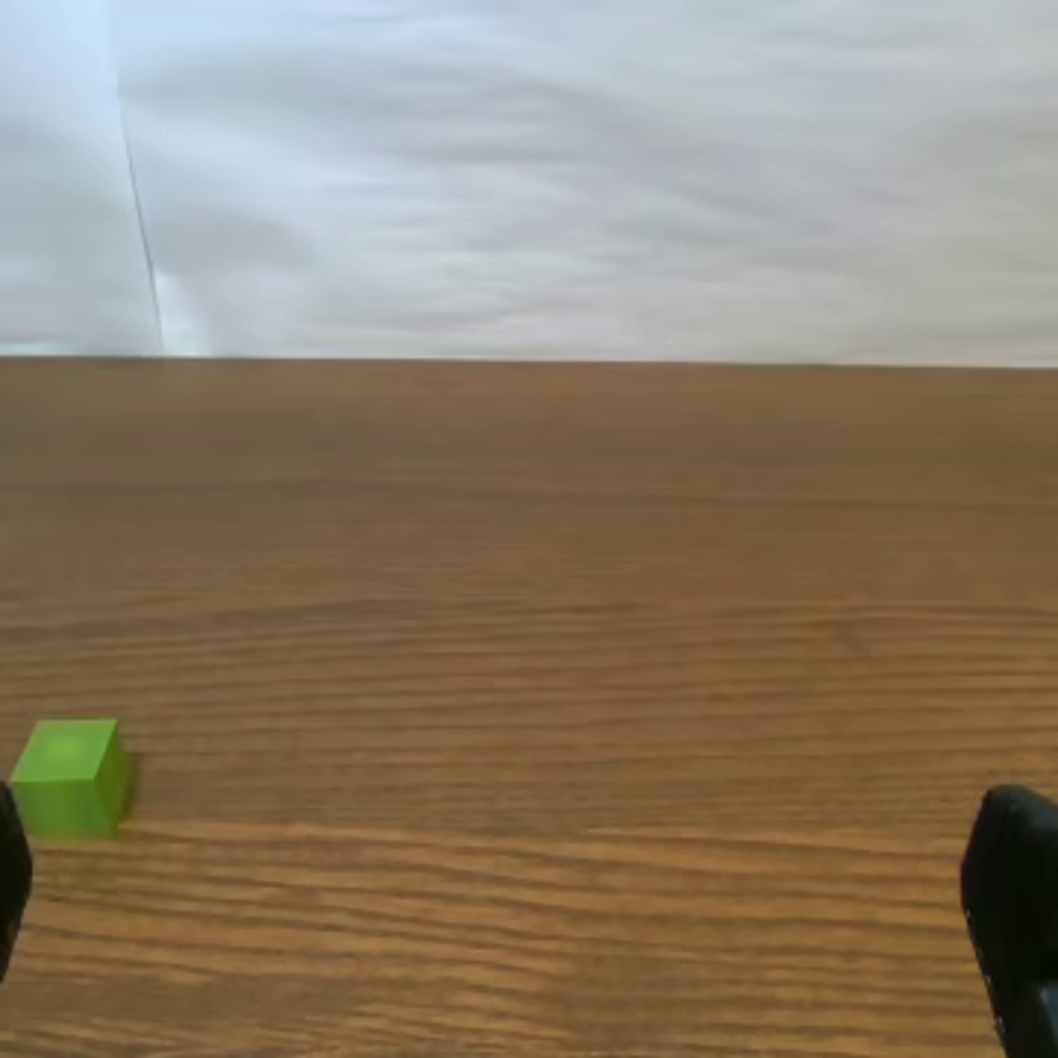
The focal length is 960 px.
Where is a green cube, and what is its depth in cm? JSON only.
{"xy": [72, 777], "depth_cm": 29.2}
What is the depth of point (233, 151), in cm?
55.6
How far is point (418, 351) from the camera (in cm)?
62.2
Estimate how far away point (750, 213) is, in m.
0.566
